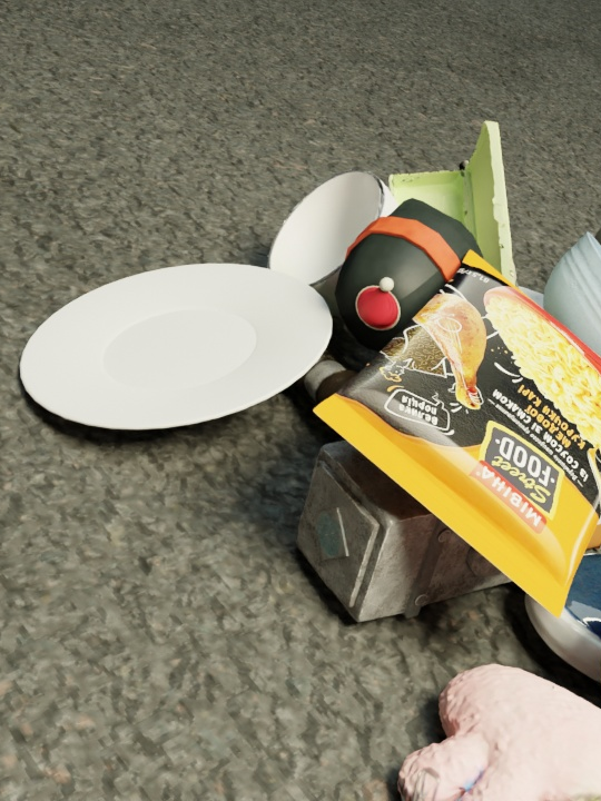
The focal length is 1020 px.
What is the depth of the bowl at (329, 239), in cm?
79.8
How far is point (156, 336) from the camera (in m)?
0.68
